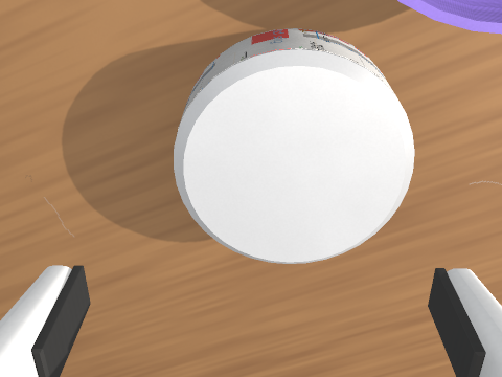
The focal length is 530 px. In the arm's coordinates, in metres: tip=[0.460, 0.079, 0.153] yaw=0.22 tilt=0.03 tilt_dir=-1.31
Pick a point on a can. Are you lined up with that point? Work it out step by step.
Can: at (293, 148)
Where the gripper would land: (260, 134)
Offset right in the picture ≈ 0.011 m
Offset up in the picture ≈ -0.005 m
Picture right, in the arm's axes = (cos(yaw), sin(yaw)) = (cos(0.22), sin(0.22)) = (0.976, 0.218)
Picture up, in the arm's axes = (-sin(yaw), cos(yaw)) = (-0.218, 0.976)
Move = offset right * picture right + offset up * picture up = 0.011 * (0.976, 0.218) + (-0.005) * (-0.218, 0.976) = (0.012, -0.002) m
Goal = tip + move = (0.460, 0.079) + (0.012, -0.002) = (0.472, 0.077) m
Length of the move = sqrt(0.012^2 + (-0.002)^2) = 0.012 m
Lined up (within 0.02 m)? 0.012 < 0.02, so yes
